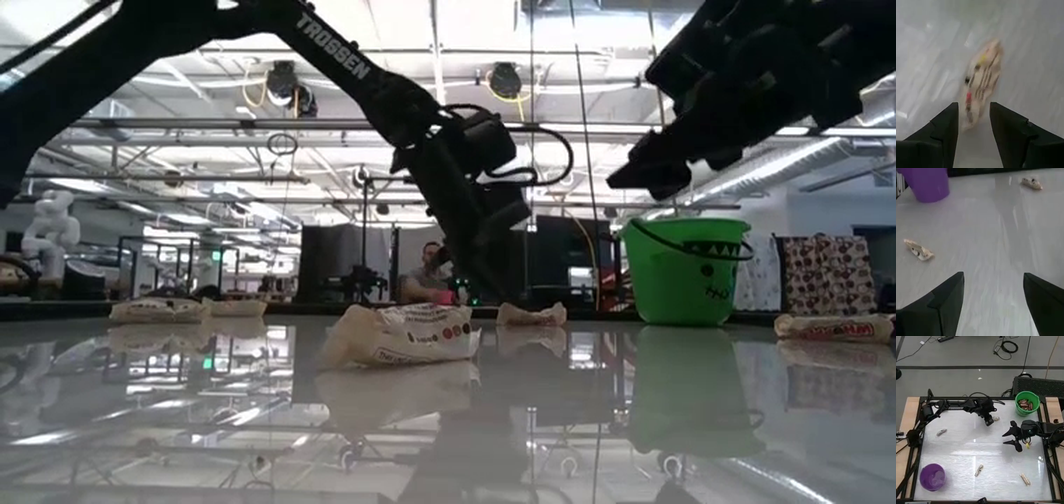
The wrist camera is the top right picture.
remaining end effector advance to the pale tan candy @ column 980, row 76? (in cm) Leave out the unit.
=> 3.4
